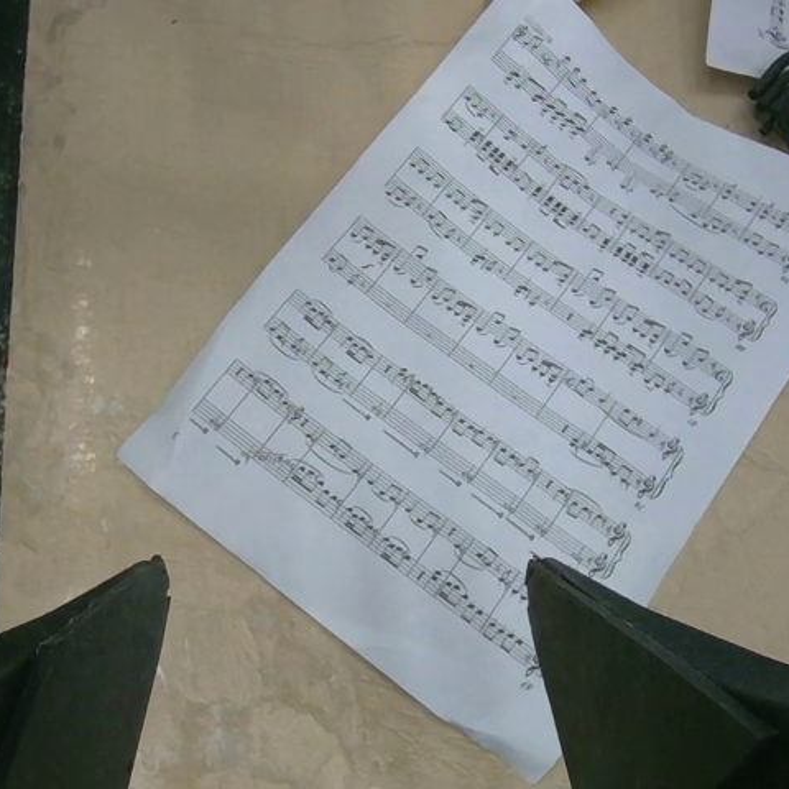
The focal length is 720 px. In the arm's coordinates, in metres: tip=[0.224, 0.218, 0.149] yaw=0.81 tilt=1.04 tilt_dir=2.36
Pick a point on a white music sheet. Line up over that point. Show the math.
White music sheet: pixel (474, 395)
Going straight down, the gripper lands at: (338, 604)
Gap right in the image: about 0.059 m
Gap up in the image: about 0.086 m
Image right, in the arm's axes = (cos(yaw), sin(yaw)) = (cos(0.81), sin(0.81)) = (0.689, 0.724)
Image up, in the arm's axes = (-sin(yaw), cos(yaw)) = (-0.724, 0.689)
Move = gap right * image right + gap up * image up = 0.059 * (0.689, 0.724) + 0.086 * (-0.724, 0.689) = (-0.022, 0.102) m
Target = tip + move = (0.224, 0.218) + (-0.022, 0.102) = (0.202, 0.320) m
Distance to move = sqrt((-0.022)^2 + 0.102^2) = 0.104 m
Lined up already (within 0.02 m)? 0.104 >= 0.02, so no
